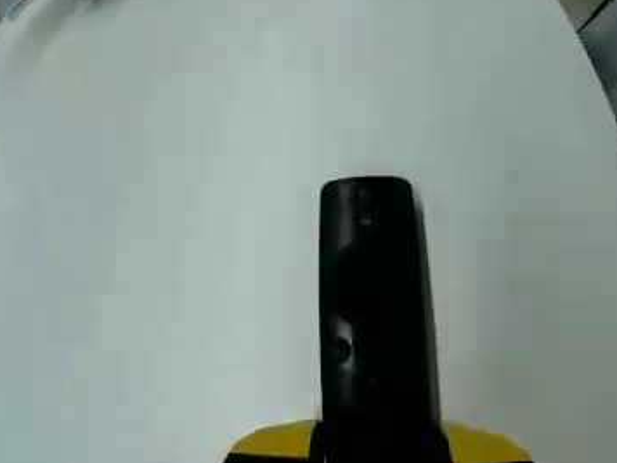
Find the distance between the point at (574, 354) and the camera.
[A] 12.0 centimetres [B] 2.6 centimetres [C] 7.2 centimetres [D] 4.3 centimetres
A
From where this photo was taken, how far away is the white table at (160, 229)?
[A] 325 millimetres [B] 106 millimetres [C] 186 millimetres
C
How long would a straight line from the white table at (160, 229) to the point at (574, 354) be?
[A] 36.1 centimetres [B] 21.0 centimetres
B
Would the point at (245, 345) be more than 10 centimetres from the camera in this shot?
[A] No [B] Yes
B
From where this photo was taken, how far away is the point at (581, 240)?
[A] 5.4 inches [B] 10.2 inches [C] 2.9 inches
A
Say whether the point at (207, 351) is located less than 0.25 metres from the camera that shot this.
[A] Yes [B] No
A
